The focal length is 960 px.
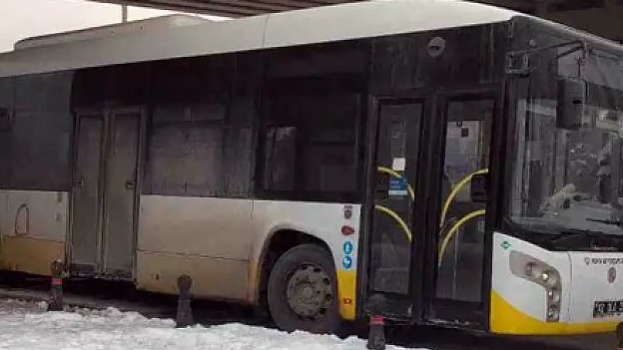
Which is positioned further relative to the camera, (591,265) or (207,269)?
(207,269)

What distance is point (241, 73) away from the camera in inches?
436

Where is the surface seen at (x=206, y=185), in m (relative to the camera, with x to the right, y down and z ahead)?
(-1.23, 0.13, 11.27)

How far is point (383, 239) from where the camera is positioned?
375 inches

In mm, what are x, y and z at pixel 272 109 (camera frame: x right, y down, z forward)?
(-435, -728, 10679)

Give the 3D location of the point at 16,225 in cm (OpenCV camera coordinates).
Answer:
(-427, 74, 1402)

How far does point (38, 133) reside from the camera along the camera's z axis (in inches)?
539

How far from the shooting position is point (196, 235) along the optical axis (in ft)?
37.1

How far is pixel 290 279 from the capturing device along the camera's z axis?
1045 centimetres

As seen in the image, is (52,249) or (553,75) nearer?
(553,75)

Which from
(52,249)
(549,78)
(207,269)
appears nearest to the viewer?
(549,78)

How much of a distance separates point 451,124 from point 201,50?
365 cm

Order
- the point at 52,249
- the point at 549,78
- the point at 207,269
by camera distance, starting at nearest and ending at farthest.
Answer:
1. the point at 549,78
2. the point at 207,269
3. the point at 52,249

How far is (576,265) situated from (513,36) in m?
2.20

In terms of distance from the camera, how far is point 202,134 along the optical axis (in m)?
11.4

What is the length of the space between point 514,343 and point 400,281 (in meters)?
2.04

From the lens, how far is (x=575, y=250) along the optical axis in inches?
347

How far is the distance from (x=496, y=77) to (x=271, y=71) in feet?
9.33

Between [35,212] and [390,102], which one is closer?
[390,102]

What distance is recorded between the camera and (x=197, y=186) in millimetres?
11371

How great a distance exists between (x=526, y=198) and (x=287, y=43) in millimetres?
3399

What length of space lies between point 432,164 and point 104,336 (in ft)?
12.2

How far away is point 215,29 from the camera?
1149 cm
